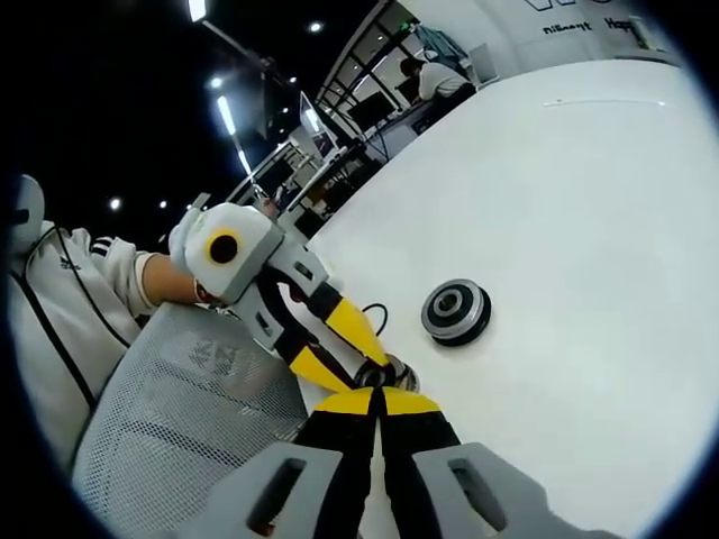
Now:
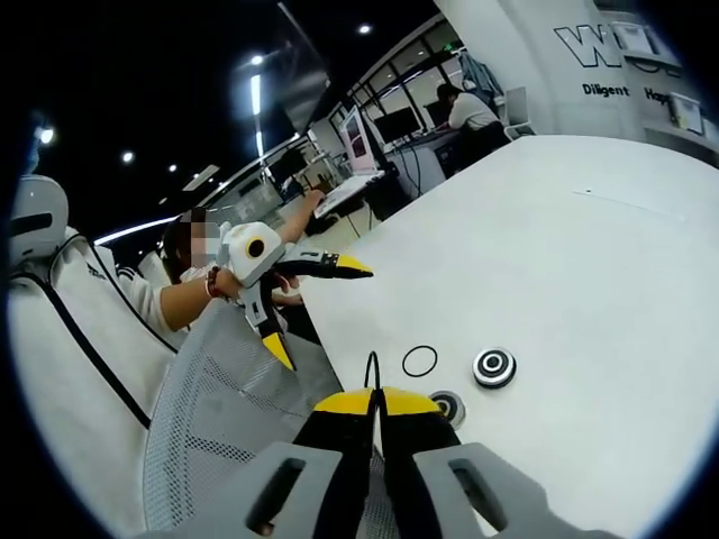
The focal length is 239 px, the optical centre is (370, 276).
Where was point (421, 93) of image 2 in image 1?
[391, 77]
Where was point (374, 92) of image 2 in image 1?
[345, 88]
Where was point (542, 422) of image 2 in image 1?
[546, 392]
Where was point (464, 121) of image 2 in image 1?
[434, 91]
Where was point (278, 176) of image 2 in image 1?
[268, 189]
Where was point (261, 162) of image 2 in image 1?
[251, 179]
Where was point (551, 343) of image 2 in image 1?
[541, 260]
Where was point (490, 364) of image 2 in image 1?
[444, 306]
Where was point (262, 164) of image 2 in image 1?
[252, 181]
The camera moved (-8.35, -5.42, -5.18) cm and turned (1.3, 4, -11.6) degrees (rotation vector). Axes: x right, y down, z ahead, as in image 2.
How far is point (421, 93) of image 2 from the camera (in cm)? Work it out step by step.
Match in image 1: (391, 77)
Lens distortion: too large to triangulate
Depth ~ 313.1 cm
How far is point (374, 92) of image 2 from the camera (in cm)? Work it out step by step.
Match in image 1: (345, 88)
Lens distortion: too large to triangulate
Depth ~ 384.6 cm
